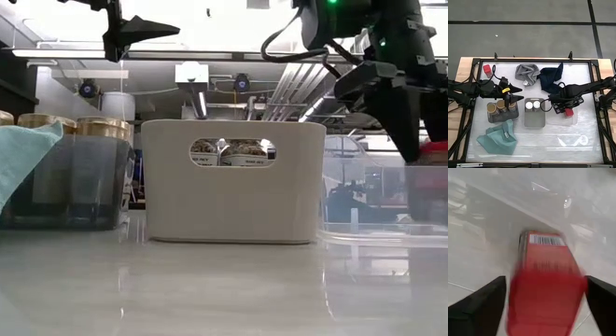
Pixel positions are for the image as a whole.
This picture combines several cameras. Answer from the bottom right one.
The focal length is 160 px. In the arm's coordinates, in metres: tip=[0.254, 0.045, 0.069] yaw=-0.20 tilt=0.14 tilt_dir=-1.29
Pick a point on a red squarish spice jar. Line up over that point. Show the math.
Red squarish spice jar: at (544, 283)
Spot straight below the gripper: (547, 281)
Offset right in the picture ≈ -0.003 m
Offset up in the picture ≈ 0.009 m
Picture right, in the arm's axes = (cos(yaw), sin(yaw)) = (cos(-0.20), sin(-0.20)) = (0.980, -0.199)
Picture up, in the arm's axes = (-sin(yaw), cos(yaw)) = (0.199, 0.980)
Move = offset right × picture right + offset up × picture up = -0.003 × (0.980, -0.199) + 0.009 × (0.199, 0.980) = (-0.001, 0.009) m
Goal = tip + move = (0.254, 0.045) + (-0.001, 0.009) = (0.253, 0.054) m
Distance to move = √((-0.001)² + 0.009²) = 0.009 m
Lined up before the move (within 0.02 m)? 0.009 < 0.02, so yes
